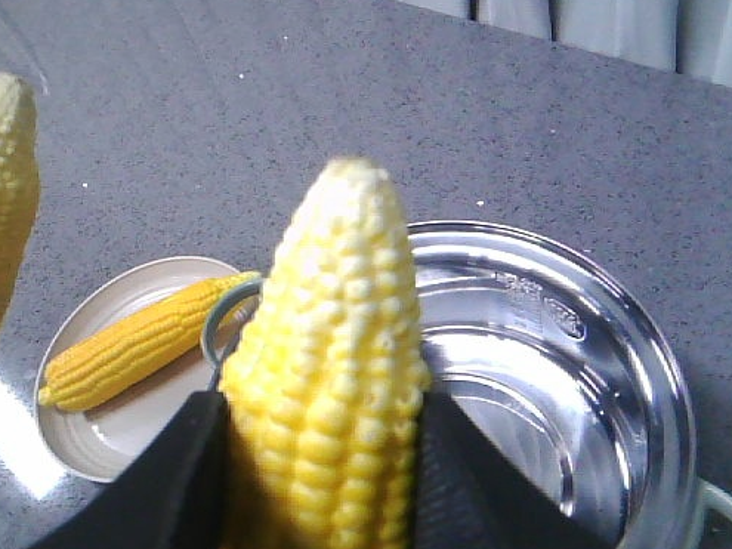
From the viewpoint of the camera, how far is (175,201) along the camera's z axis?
0.690 m

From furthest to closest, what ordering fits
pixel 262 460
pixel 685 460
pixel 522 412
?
1. pixel 522 412
2. pixel 685 460
3. pixel 262 460

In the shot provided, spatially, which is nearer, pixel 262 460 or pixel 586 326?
pixel 262 460

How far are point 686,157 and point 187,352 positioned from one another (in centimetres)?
40.8

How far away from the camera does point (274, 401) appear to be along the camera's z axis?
0.341 feet

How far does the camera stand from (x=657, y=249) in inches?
20.81

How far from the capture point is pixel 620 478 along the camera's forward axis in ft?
1.148

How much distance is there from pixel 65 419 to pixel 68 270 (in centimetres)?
18.4

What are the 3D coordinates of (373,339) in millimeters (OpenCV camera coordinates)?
(1, 9, 104)

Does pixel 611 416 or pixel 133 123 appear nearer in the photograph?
pixel 611 416

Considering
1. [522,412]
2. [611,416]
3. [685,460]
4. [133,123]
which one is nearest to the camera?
[685,460]

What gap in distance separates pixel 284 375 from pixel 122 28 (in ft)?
3.015

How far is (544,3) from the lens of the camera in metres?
0.640

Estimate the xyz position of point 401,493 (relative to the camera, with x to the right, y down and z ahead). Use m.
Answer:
(0.004, 0.026, 0.085)

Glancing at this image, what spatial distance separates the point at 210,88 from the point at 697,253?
0.514 metres

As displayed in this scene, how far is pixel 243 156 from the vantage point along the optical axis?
704mm

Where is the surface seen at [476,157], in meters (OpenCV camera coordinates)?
(0.095, -0.100, 0.626)

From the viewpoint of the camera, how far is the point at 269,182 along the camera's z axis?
0.672 meters

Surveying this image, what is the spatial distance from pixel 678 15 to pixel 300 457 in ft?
1.874

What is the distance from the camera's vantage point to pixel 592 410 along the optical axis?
1.225ft

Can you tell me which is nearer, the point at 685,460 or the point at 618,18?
the point at 685,460

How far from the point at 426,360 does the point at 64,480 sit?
0.272 metres

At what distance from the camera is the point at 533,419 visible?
43.0cm
